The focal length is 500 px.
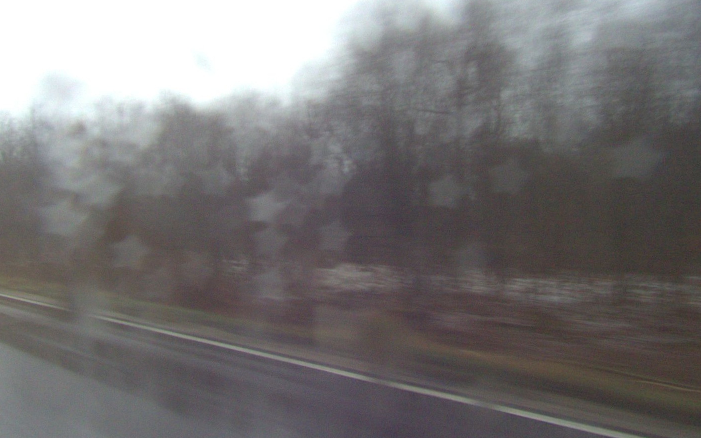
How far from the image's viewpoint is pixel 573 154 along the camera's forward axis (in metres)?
20.1

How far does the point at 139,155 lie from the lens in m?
26.6

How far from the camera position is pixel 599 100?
13412mm

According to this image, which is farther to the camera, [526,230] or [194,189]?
[194,189]

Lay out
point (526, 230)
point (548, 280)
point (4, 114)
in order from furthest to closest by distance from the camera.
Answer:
1. point (4, 114)
2. point (526, 230)
3. point (548, 280)

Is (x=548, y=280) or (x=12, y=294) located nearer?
(x=12, y=294)

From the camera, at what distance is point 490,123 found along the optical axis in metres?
14.1

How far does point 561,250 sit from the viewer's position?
18590mm

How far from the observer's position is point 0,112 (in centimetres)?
4138

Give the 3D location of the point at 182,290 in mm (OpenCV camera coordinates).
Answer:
(-6023, 2497, 17311)

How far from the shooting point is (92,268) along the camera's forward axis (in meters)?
20.1

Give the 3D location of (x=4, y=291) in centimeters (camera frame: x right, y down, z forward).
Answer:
(-985, 202, 1322)

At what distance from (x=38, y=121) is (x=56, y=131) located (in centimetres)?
330

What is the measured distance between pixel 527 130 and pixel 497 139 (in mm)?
1076

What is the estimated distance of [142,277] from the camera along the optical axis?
1985 centimetres

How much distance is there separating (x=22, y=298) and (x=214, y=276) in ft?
25.2

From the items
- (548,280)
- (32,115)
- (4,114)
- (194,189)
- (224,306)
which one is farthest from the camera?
(4,114)

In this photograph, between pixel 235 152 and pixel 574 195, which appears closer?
pixel 574 195

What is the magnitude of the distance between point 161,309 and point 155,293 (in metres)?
1.20

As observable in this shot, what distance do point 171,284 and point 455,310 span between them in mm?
11021

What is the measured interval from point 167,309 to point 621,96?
14564mm

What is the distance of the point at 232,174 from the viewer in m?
23.6

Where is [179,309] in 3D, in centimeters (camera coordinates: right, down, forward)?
(-607, 311, 1712)
